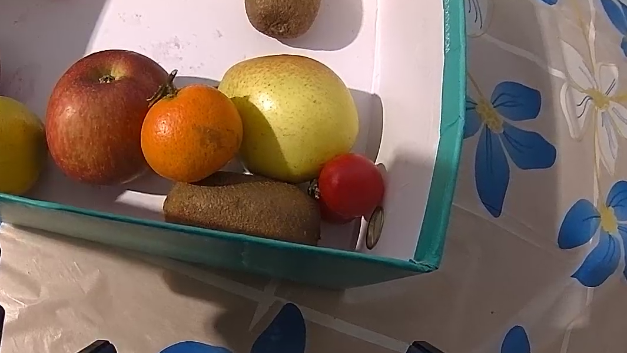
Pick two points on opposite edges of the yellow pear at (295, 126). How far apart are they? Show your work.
True size ≈ 5.7 cm
Edges: (273, 55), (312, 177)
Apparent size = √((312 - 273)² + (177 - 55)²) = 128 px
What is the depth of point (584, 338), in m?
0.222
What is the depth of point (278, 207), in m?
0.179
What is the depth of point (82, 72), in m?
0.176
